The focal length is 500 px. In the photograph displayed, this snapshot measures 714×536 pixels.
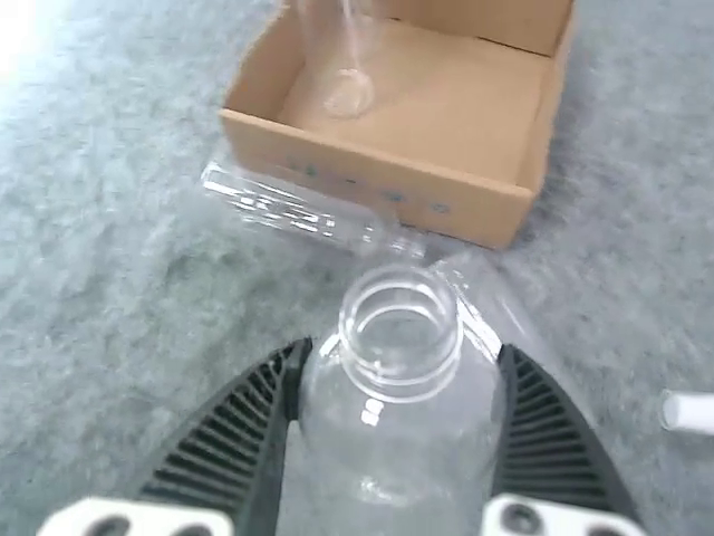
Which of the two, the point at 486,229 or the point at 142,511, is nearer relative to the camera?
the point at 142,511

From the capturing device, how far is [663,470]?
23.5 cm

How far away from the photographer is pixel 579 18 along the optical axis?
0.382 m

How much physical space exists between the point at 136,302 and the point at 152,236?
4.1 centimetres

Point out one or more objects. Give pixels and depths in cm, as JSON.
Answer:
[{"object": "uncapped bottle", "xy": [391, 447], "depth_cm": 11.4}]

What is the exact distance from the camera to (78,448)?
23.5 centimetres

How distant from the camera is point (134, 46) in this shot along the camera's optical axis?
0.361m

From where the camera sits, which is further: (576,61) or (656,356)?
(576,61)

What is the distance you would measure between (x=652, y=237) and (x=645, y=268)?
22 mm

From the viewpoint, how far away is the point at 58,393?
246 mm

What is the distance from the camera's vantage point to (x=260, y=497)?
8.8 cm

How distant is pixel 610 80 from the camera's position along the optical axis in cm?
35.2

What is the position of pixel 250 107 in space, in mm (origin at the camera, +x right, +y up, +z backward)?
(-66, 90, -282)

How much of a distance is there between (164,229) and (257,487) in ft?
0.760

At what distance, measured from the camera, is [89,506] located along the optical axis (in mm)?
74

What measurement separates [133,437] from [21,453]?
52 mm

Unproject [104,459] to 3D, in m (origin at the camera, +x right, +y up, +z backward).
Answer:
(-0.121, -0.088, -0.232)

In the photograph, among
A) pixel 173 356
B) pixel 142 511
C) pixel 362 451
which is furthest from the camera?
pixel 173 356
